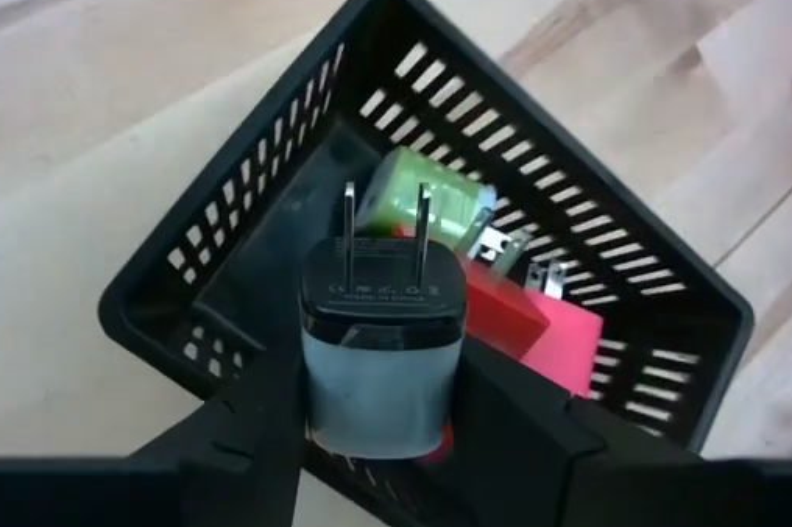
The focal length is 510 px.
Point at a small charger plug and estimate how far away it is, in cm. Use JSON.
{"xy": [382, 298], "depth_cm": 8.6}
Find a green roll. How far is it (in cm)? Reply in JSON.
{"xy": [407, 170], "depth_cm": 14.7}
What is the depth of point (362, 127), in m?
0.174
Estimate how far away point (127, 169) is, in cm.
15.7
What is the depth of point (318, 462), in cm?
11.0
